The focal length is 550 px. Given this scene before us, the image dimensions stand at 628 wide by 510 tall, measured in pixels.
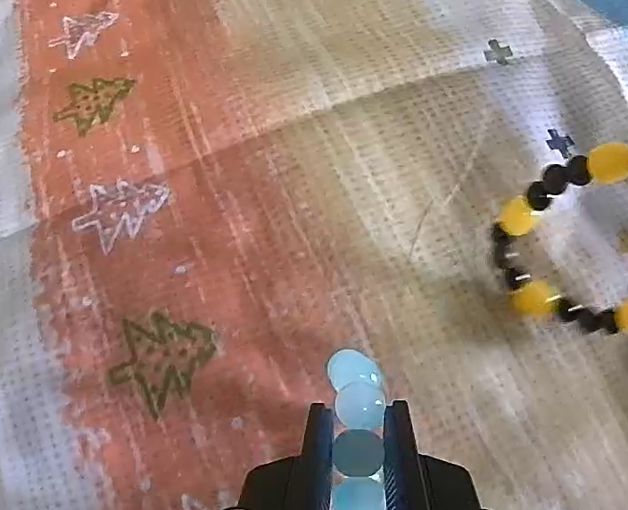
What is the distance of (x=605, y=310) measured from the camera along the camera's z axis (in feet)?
0.585

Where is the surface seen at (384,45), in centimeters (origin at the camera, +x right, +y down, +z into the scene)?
(3.3, -10.2, 25.1)

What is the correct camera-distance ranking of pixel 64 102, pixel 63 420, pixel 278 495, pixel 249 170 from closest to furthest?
pixel 278 495, pixel 63 420, pixel 249 170, pixel 64 102

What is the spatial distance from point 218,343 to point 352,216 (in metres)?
0.071

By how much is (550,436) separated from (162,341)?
14.3 centimetres

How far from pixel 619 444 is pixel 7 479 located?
0.224m

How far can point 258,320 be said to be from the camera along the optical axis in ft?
0.640

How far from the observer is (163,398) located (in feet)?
0.597

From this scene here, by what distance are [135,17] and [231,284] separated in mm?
173

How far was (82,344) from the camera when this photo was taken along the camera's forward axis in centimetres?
19.0

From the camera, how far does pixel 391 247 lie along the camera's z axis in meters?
0.206

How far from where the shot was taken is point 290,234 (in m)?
0.210

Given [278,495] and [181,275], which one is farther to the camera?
[181,275]

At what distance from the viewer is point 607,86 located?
238 millimetres

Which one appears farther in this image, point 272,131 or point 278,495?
point 272,131

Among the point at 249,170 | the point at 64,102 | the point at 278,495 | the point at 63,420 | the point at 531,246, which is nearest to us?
the point at 278,495

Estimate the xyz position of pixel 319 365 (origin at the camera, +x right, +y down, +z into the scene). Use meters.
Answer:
(0.002, 0.038, 0.188)

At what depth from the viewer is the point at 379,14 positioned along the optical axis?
10.31 inches

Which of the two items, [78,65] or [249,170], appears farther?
[78,65]

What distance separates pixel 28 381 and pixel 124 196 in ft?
0.278

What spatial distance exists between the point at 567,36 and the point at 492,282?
0.155 meters

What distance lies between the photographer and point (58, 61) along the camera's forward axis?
0.260 m

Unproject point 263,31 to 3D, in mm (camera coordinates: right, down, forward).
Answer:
(-26, -112, 259)
